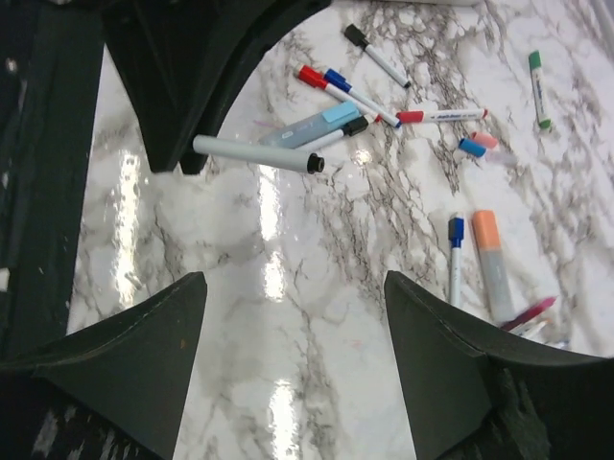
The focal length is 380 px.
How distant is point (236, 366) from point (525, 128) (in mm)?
453

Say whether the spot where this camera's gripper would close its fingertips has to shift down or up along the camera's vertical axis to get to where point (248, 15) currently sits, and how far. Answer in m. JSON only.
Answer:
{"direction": "up", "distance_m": 0.113}

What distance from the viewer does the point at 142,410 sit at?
0.094m

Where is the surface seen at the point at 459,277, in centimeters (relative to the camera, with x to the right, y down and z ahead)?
(15.3, 4.7, 38.5)

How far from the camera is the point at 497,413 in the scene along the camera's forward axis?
0.061 m

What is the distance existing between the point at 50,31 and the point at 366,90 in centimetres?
33.9

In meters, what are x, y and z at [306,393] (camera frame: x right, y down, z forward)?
(-0.003, 0.140, 0.325)

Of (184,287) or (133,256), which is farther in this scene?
(133,256)

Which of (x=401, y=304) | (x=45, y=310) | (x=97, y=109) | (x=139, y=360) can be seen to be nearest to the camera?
(x=139, y=360)

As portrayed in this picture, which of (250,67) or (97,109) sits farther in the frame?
(97,109)

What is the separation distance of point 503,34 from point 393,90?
0.222 meters

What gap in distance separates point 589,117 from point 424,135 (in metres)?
0.270

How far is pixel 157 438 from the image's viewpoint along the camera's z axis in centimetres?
10.2

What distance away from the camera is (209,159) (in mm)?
373

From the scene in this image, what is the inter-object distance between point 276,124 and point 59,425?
370mm

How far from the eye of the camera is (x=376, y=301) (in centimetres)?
36.5

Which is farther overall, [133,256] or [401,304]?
[133,256]

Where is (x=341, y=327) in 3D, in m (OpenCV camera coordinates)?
(0.029, 0.088, 0.350)

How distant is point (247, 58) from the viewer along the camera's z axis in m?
0.183

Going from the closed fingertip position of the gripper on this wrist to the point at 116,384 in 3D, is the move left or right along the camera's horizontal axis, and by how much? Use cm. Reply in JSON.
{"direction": "left", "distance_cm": 3.6}

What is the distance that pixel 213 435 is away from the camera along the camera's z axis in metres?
0.299

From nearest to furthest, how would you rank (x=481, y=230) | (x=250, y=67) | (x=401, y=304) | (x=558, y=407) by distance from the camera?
(x=558, y=407) → (x=401, y=304) → (x=250, y=67) → (x=481, y=230)

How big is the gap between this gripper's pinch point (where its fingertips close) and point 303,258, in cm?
21.4

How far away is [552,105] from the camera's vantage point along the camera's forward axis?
1.673ft

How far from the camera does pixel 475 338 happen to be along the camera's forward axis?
0.265 feet

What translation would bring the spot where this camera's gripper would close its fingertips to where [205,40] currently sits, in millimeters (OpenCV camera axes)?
(-42, -108, 23)

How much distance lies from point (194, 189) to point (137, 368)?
0.287 meters
